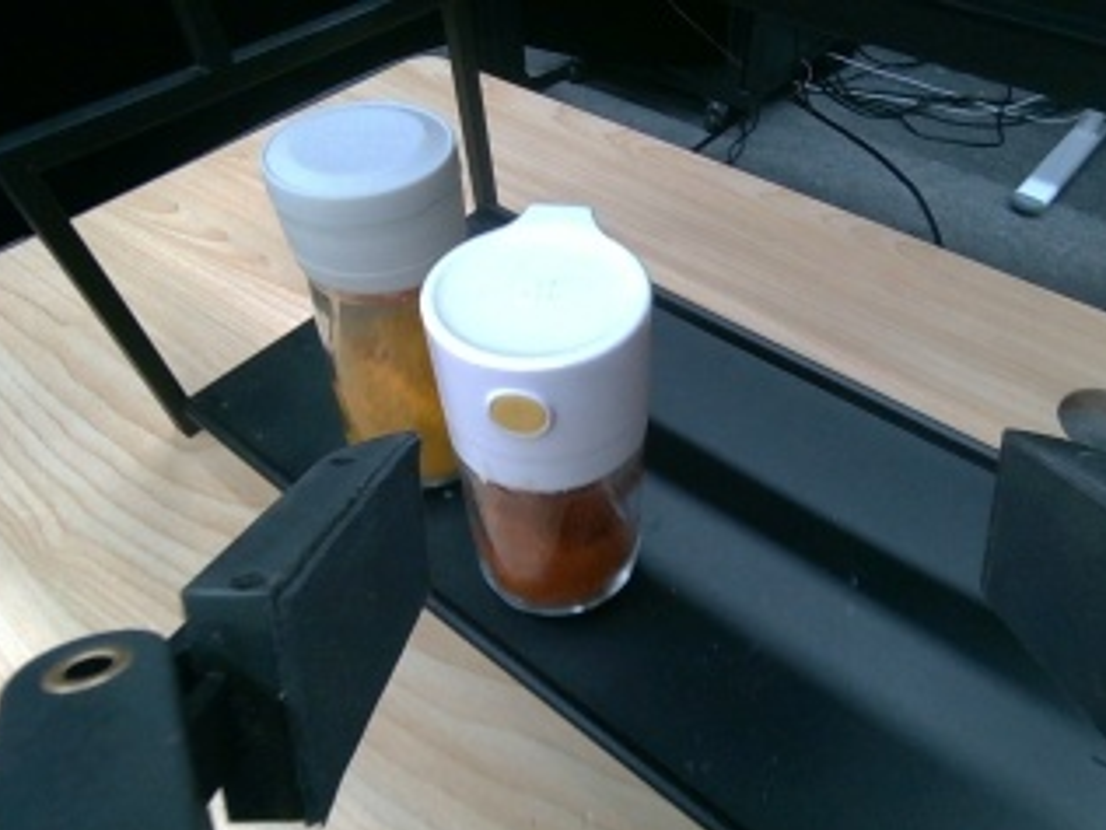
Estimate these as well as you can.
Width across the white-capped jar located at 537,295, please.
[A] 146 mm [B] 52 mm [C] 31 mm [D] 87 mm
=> B
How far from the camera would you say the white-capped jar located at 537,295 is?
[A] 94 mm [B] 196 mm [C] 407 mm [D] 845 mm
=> B
